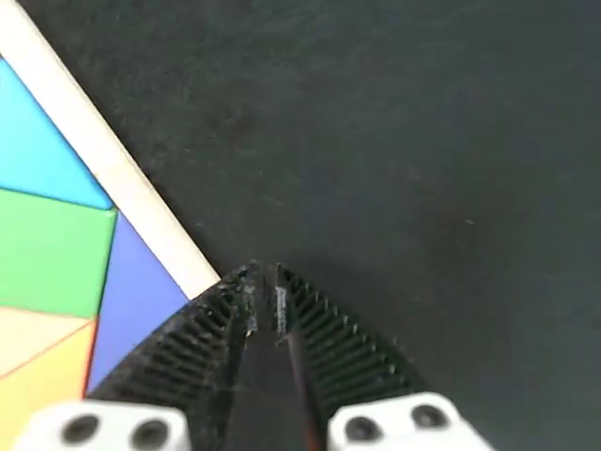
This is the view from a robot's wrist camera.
The photo places the surface at (279, 351) at a depth of 165 mm.
The camera sees the surface at (320, 147) at a depth of 154 mm.
Looking through the camera, the surface at (84, 159) is about 134 mm away.
The distance of the surface at (315, 402) from the surface at (279, 351) is about 81 mm.
Comparing how far the surface at (315, 402) and the surface at (449, 312) are from the camera, the nearer is the surface at (315, 402).
The surface at (84, 159) lies at a distance from the surface at (320, 147) of about 78 mm.
